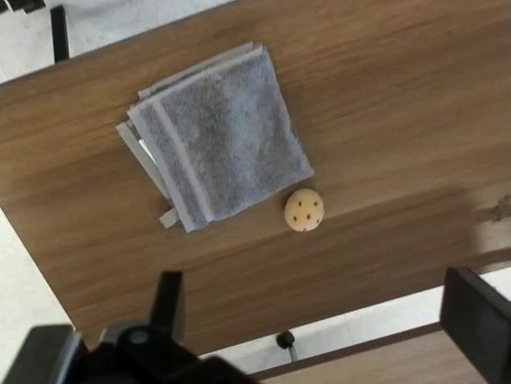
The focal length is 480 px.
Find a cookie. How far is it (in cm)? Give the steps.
Pixel: (304, 209)
Opposite edges: (301, 188), (306, 231)
Size in pixels = sqrt((306 - 301)^2 + (231 - 188)^2) = 43 px
Actual size: about 5.4 cm
Depth = focal length * actual size / size in pixels = 480 * 5.4 / 43 = 60.3 cm
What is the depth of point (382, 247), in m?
0.643
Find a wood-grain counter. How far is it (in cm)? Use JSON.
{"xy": [392, 130], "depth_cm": 56.7}
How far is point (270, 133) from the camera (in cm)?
55.1
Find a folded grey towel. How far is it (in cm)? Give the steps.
Pixel: (228, 137)
Opposite edges: (188, 69), (250, 207)
Size in pixels = sqrt((250 - 188)^2 + (207 - 69)^2) = 151 px
Actual size: about 17.5 cm
Depth = focal length * actual size / size in pixels = 480 * 17.5 / 151 = 55.6 cm
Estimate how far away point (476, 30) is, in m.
0.520
